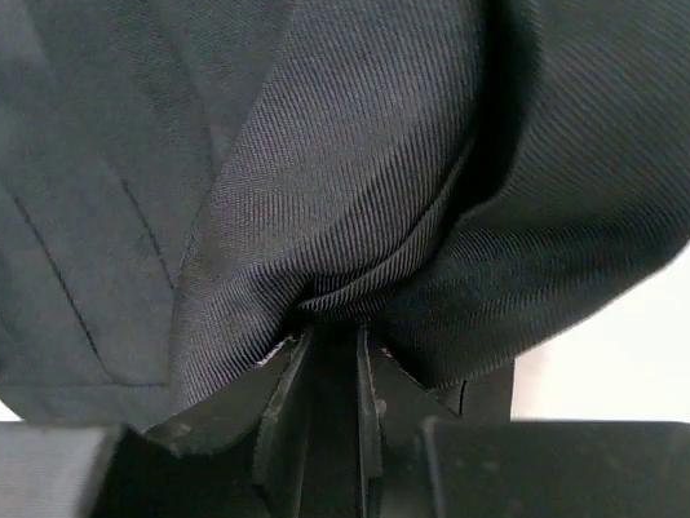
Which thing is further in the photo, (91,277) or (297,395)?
(91,277)

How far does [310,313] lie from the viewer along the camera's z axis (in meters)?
0.125

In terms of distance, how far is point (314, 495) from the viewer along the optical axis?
0.130 metres

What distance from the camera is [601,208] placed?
0.355 ft

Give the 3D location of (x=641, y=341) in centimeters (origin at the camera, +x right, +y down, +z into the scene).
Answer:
(8.1, 2.2, 13.4)

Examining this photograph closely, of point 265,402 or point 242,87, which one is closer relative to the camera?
point 265,402

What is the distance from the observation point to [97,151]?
0.203 metres

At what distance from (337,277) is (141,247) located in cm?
11.4

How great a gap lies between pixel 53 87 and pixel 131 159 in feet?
0.156

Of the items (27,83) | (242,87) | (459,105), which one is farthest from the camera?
(27,83)

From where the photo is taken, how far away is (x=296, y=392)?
0.107 metres

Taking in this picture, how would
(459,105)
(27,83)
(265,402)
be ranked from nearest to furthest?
(265,402), (459,105), (27,83)

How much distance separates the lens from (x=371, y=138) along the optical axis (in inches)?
4.49

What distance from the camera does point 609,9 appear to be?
99mm

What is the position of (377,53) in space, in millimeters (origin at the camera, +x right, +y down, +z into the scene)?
(7, -45, 112)

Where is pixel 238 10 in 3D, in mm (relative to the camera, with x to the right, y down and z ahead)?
(-32, -73, 154)

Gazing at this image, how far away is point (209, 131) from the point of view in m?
0.173

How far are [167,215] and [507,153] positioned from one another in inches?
5.10

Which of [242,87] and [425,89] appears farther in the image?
[242,87]

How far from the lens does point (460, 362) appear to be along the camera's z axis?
126 millimetres

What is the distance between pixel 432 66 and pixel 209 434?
0.085m

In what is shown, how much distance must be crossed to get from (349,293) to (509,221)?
41 millimetres

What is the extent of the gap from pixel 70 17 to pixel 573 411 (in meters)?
0.221
